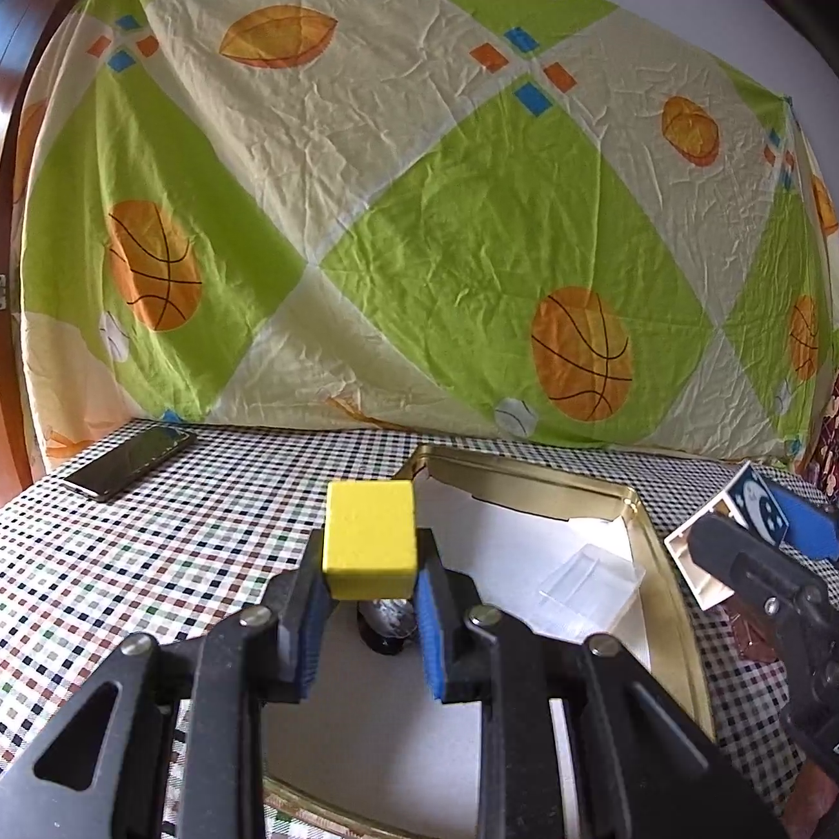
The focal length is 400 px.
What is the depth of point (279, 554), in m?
0.267
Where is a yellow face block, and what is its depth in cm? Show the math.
Pixel: (368, 525)
Edge pixels: (368, 481), (370, 599)
Span in pixels = sqrt((370 - 368)^2 + (599 - 481)^2) = 118 px
Real span: about 3.4 cm
Depth = focal length * real span / span in pixels = 400 * 3.4 / 118 = 11.5 cm
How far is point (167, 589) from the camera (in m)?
0.217
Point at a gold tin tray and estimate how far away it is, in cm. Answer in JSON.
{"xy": [526, 488], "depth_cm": 31.8}
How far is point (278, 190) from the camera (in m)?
0.352
